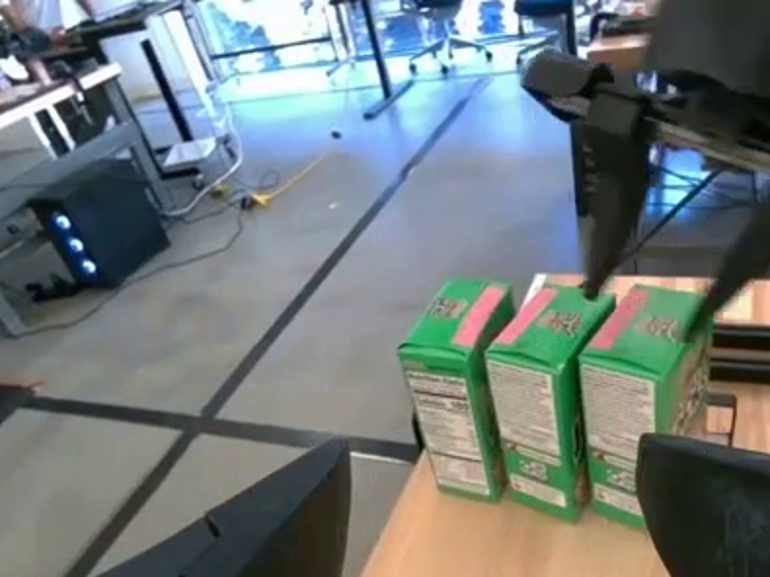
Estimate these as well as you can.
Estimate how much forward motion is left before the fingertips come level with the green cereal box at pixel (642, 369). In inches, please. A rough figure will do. 7 inches in the pointing direction.
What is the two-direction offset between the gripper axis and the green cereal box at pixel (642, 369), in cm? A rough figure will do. You'd move 9 centimeters right and 5 centimeters down.
